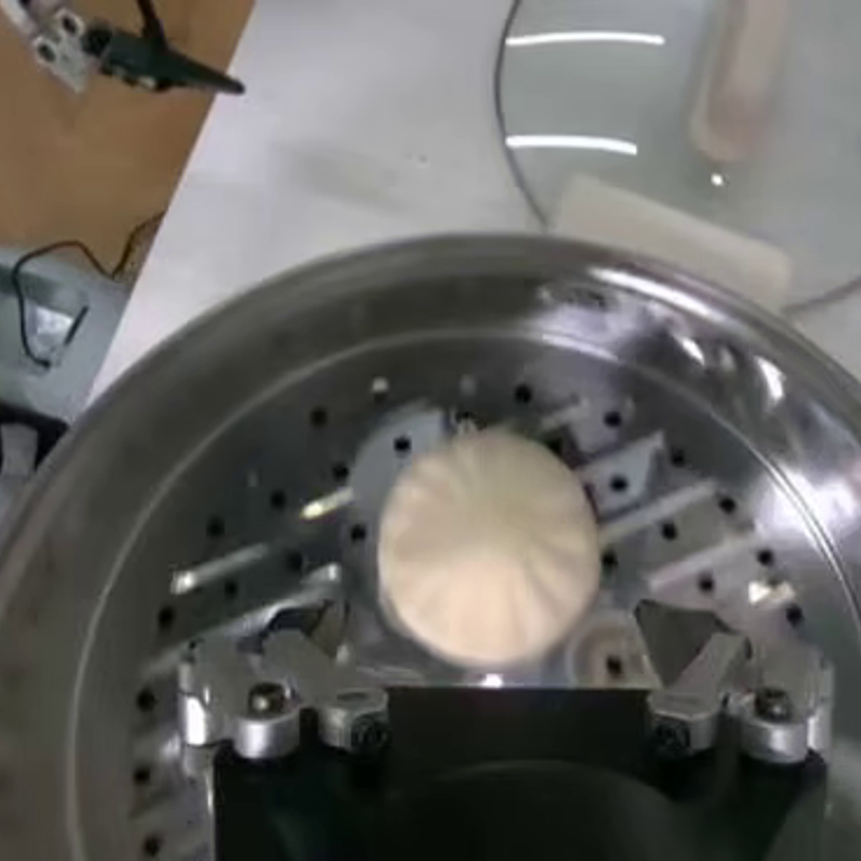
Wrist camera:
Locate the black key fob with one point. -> This image doesn't seem to have a black key fob in it.
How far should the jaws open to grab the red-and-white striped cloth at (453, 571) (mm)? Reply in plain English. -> I can't tell, because I don't see any red-and-white striped cloth.
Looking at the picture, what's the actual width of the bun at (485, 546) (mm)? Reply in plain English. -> Measured across, the bun at (485, 546) comes to 73 millimeters.
